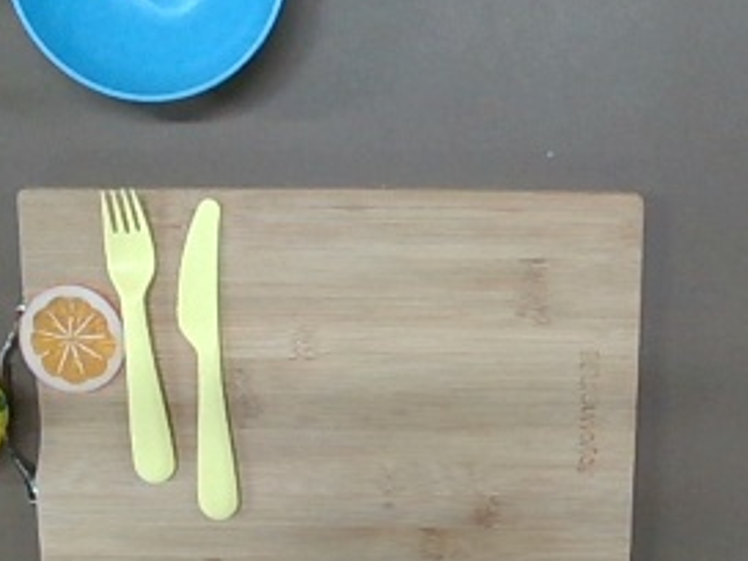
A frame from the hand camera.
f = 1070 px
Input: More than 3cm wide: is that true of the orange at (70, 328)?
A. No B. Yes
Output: B. Yes
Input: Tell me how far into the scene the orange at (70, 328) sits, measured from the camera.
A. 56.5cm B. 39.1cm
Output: A. 56.5cm
